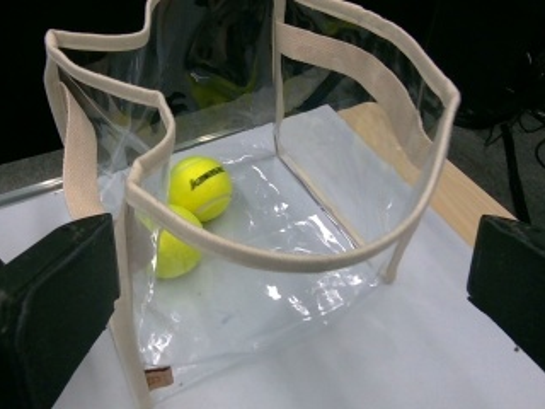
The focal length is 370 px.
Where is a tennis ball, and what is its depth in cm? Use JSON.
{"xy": [200, 183], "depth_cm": 36.6}
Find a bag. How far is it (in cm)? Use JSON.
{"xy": [290, 89], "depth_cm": 37.2}
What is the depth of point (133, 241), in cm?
18.1
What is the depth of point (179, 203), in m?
0.365
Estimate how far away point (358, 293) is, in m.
0.350
